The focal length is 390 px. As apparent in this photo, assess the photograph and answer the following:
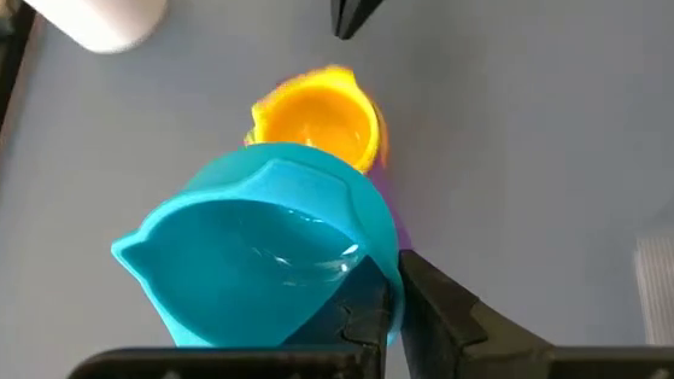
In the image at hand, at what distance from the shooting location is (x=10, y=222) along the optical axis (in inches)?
12.64

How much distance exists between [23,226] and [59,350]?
0.345 feet

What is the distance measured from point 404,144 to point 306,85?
8.6 centimetres

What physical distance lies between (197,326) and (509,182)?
222 mm

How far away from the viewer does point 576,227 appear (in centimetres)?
24.6

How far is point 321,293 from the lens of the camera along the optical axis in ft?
0.419

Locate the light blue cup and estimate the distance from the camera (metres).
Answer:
(263, 249), 0.130 metres

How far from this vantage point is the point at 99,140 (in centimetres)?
33.1

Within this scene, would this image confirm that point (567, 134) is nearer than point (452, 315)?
No

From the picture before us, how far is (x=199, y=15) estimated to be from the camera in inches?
13.89

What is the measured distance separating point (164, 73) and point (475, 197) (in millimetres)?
274

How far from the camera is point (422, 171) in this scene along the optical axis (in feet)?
0.903

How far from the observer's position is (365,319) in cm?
6.5

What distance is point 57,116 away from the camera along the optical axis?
0.345m

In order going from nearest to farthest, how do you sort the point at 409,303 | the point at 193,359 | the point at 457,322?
the point at 193,359, the point at 457,322, the point at 409,303

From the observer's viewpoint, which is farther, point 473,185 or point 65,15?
point 65,15

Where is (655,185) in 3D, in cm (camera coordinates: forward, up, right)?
(24.5, 0.3, 21.0)

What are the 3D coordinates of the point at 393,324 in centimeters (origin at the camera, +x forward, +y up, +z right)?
(9.0, -3.1, 1.3)
